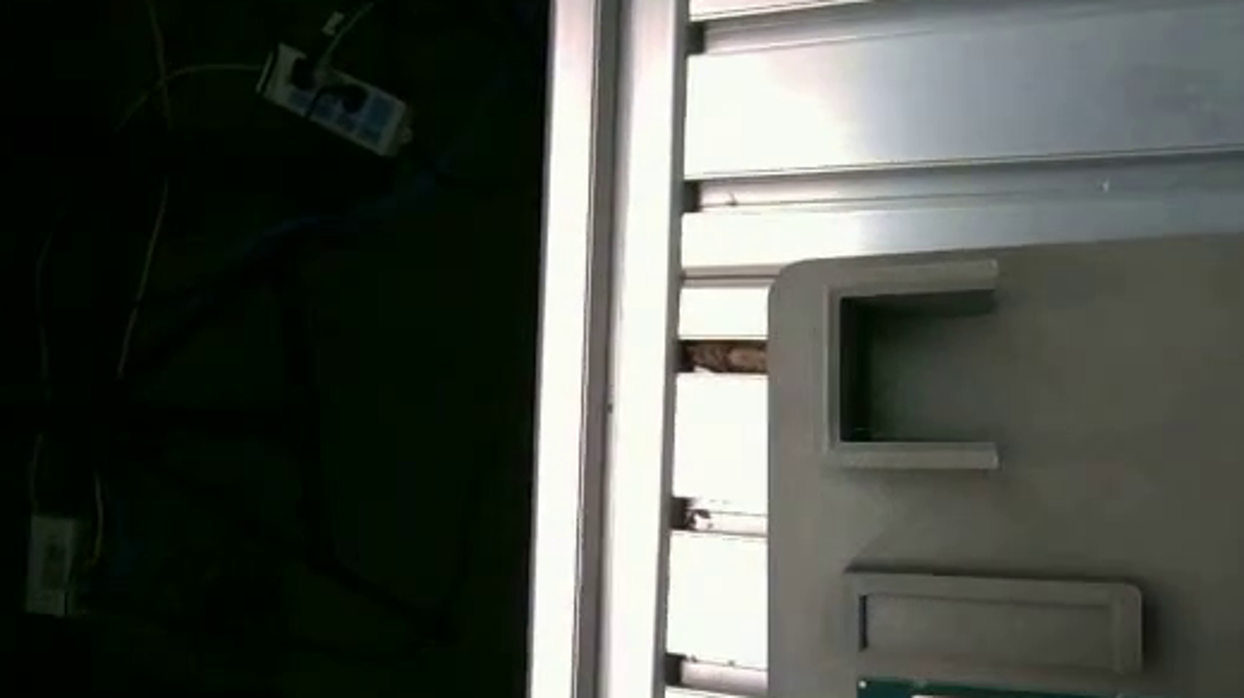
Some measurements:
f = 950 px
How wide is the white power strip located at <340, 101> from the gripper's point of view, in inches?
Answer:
2.7 inches
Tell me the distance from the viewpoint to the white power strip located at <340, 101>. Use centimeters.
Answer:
113.5 centimeters
